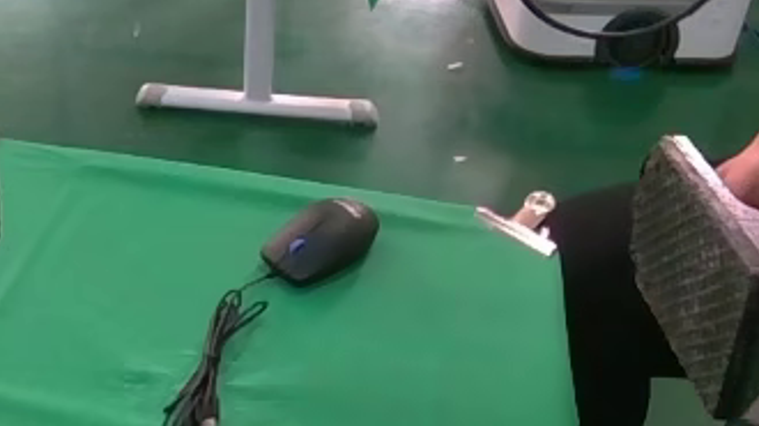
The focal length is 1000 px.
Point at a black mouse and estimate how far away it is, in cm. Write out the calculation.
Position in the image: (323, 240)
Edges: (296, 214), (348, 266)
Size in the image = √((348 - 296)² + (266 - 214)²) = 74 px
Actual size ≈ 6.1 cm
Depth = focal length · actual size / size in the image = 1000 · 6.1 / 74 = 82.4 cm
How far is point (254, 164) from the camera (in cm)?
223.6
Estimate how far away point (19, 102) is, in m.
2.46
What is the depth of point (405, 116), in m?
2.40
